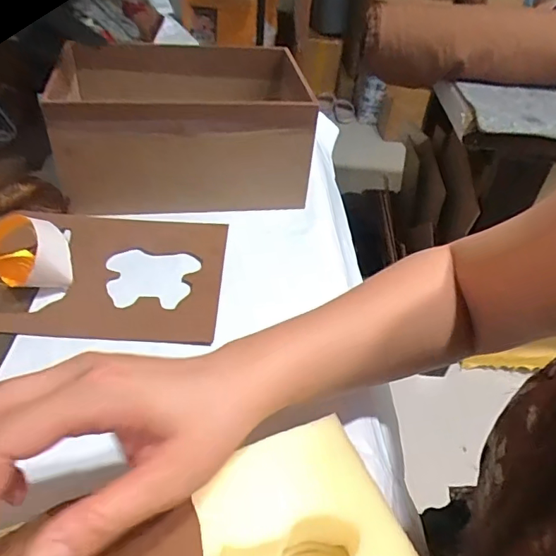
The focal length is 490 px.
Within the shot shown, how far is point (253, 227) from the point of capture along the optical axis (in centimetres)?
77.9

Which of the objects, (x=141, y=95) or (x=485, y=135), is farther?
(x=485, y=135)

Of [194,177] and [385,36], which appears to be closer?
[194,177]

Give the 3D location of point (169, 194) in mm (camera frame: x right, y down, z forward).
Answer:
(-118, -91, 538)

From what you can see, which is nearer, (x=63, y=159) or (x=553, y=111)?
(x=63, y=159)

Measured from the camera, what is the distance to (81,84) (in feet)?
1.963

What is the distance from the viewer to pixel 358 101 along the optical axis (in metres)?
2.345

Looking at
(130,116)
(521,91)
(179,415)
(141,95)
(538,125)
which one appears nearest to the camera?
(179,415)

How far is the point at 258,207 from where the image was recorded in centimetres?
56.6

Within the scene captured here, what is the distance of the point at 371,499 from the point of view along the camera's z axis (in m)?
0.261

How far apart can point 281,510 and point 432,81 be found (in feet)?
3.018

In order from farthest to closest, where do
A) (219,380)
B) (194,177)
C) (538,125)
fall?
(538,125)
(194,177)
(219,380)

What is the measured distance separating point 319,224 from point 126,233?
352 millimetres

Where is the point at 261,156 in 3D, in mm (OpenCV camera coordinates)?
(-18, -128, 521)

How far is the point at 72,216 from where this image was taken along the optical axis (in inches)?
20.30

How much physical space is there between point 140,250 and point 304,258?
38.8cm

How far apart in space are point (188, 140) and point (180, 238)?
99mm

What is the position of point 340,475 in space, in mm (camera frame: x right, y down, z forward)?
(34, 108, 269)

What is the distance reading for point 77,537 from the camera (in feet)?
0.610

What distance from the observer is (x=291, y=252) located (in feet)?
2.713

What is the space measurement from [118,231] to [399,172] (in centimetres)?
186.7

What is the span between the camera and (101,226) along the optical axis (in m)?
0.517

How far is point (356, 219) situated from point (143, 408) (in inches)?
48.82
